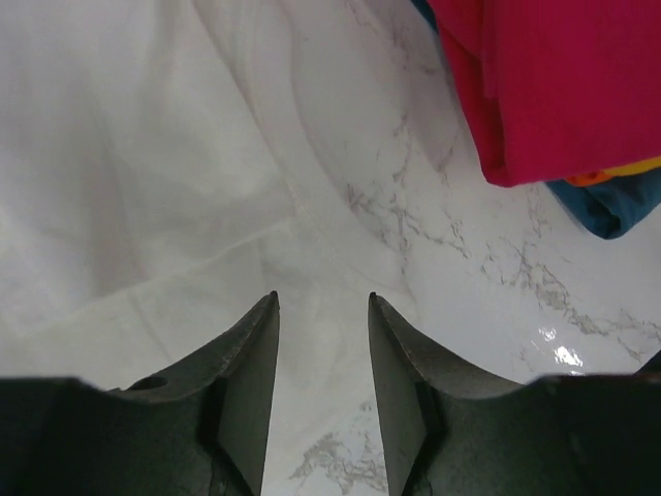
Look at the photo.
camera distance: the spot at pixel (163, 260) less than the spot at pixel (508, 127)?
No.
Is the spot at pixel (520, 197) located more distant from the camera compared to the spot at pixel (404, 462)?
Yes.
Estimate depth: the spot at pixel (305, 248). Reply in plain English.
The spot at pixel (305, 248) sits 0.218 m from the camera.
Depth to the spot at pixel (288, 253), please. Reply in plain English.
The camera depth at the spot at pixel (288, 253) is 0.216 m.
Can you tell how far the spot at pixel (375, 27) is from the camera? Reply in plain English.
The spot at pixel (375, 27) sits 0.216 m from the camera.
Next, the distance between the spot at pixel (163, 260) and the spot at pixel (288, 253). Reply in plain English.
The spot at pixel (163, 260) and the spot at pixel (288, 253) are 0.063 m apart.
